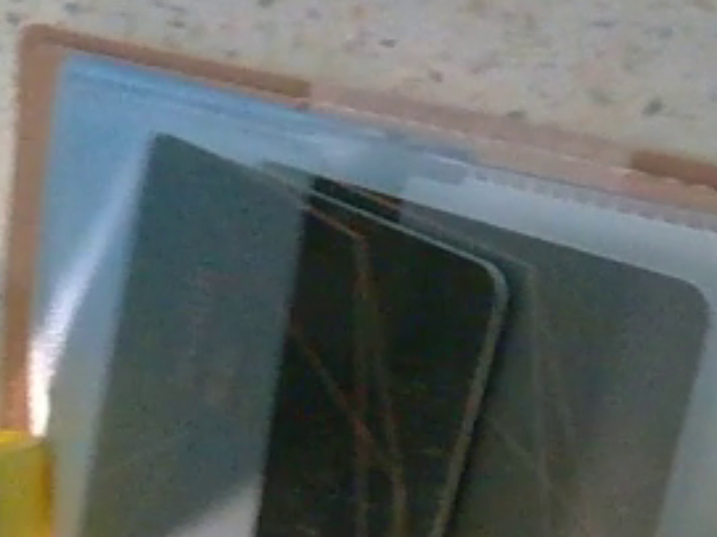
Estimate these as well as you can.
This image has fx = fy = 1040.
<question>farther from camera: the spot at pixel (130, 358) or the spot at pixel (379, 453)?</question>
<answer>It would be the spot at pixel (130, 358).</answer>
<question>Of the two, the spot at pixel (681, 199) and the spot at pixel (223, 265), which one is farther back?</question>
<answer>The spot at pixel (223, 265), it's more distant.</answer>
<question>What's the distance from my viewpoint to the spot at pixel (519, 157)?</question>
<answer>Approximately 11.2 cm.</answer>
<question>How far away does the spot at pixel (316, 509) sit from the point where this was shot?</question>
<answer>It's roughly 11.4 cm from the lens.</answer>
